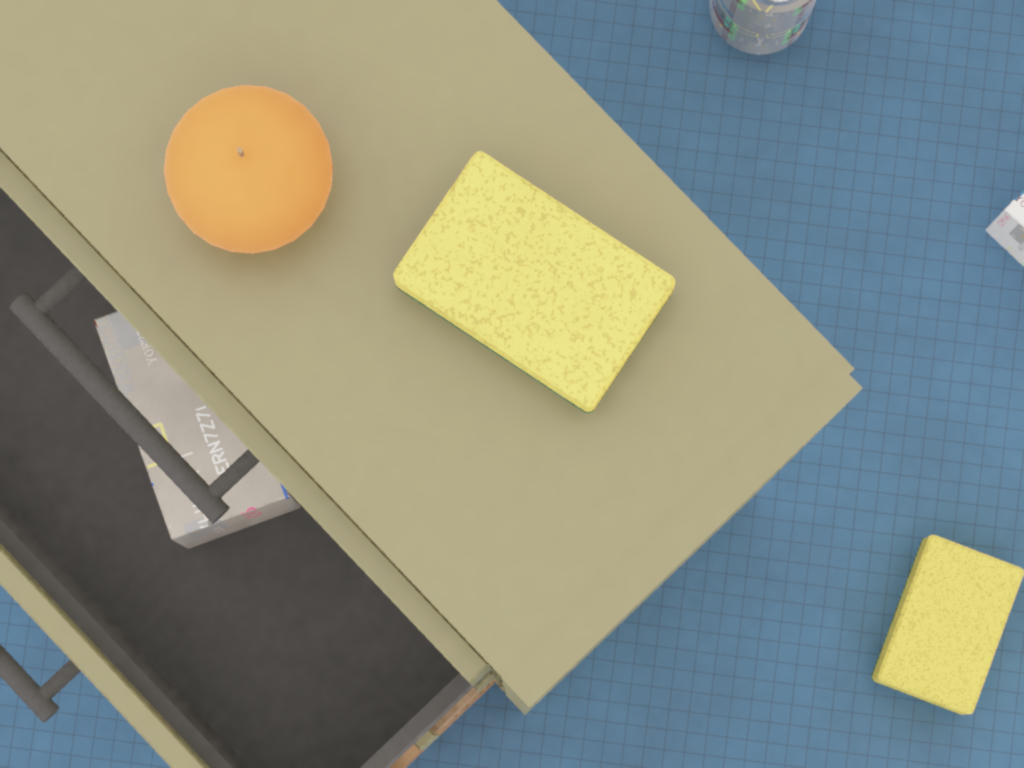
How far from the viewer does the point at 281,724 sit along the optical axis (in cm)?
154.2

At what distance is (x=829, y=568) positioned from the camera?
76.28 inches

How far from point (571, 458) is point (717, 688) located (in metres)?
0.644

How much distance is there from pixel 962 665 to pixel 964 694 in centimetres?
1.8

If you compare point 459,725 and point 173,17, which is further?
point 459,725

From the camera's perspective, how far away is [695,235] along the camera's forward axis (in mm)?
1326

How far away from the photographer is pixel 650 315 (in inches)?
50.92

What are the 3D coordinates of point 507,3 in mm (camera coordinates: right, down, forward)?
(-3, -251, 1980)

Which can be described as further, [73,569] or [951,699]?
[951,699]

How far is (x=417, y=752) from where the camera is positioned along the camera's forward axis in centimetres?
182.4

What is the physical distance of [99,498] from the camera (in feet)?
5.103

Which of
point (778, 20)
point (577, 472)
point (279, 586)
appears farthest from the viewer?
point (778, 20)

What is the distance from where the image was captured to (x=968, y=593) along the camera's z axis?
6.221 feet

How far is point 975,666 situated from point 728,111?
395 mm

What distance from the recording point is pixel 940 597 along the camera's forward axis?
1.896 meters

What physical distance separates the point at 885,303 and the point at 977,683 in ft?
0.836

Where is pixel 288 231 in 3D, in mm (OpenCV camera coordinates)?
(-95, -65, 1282)
